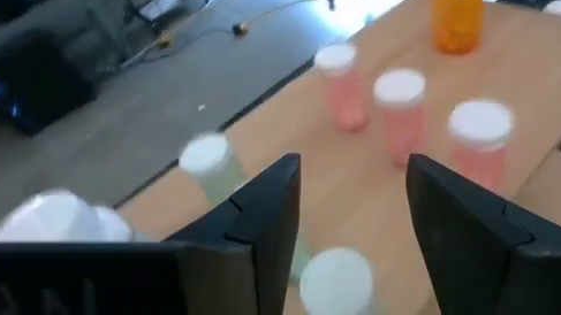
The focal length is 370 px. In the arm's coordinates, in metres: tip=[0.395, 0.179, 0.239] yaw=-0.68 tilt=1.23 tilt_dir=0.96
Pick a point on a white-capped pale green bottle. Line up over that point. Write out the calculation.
White-capped pale green bottle: at (334, 278)
Spot straight below the gripper: (370, 251)
Offset right in the image ≈ -0.014 m
Offset up in the image ≈ -0.009 m
Image right, in the arm's axes = (cos(yaw), sin(yaw)) = (cos(-0.68), sin(-0.68)) = (0.778, -0.629)
Image up, in the arm's axes = (-sin(yaw), cos(yaw)) = (0.629, 0.778)
Move = offset right · image right + offset up · image up = -0.014 · (0.778, -0.629) + (-0.009) · (0.629, 0.778) = (-0.017, 0.002) m
Goal = tip + move = (0.395, 0.179) + (-0.017, 0.002) = (0.378, 0.181) m
Length of the move = √((-0.017)² + 0.002²) = 0.017 m
Lined up before the move (within 0.02 m)? 0.017 < 0.02, so yes
